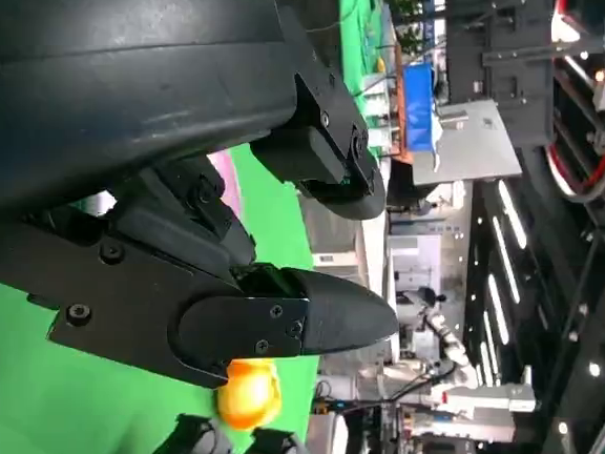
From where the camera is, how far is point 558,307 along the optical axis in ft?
15.662

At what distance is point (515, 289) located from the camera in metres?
5.189

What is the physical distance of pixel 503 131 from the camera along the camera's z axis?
1.550 metres

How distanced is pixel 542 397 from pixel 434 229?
2.508 metres

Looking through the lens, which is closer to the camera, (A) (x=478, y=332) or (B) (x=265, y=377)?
(B) (x=265, y=377)

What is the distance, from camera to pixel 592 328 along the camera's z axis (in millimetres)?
3985

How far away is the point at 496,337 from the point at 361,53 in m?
5.245

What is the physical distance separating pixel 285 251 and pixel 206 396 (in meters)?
0.293

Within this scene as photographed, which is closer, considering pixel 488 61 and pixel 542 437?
pixel 488 61

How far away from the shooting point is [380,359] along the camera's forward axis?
2.945 metres

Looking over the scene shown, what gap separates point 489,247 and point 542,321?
3.700 feet

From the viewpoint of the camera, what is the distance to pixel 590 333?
13.265ft

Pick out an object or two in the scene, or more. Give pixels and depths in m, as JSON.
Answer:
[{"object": "orange bread", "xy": [247, 390], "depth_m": 0.387}]

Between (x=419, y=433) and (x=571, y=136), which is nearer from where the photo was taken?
(x=419, y=433)

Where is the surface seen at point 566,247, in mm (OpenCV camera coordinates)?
(2951, 230, 4566)

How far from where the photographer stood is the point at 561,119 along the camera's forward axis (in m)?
5.011

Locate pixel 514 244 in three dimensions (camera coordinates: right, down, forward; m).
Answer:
(2.647, 0.219, 5.139)

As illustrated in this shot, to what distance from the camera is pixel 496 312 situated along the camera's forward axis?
529.1 cm
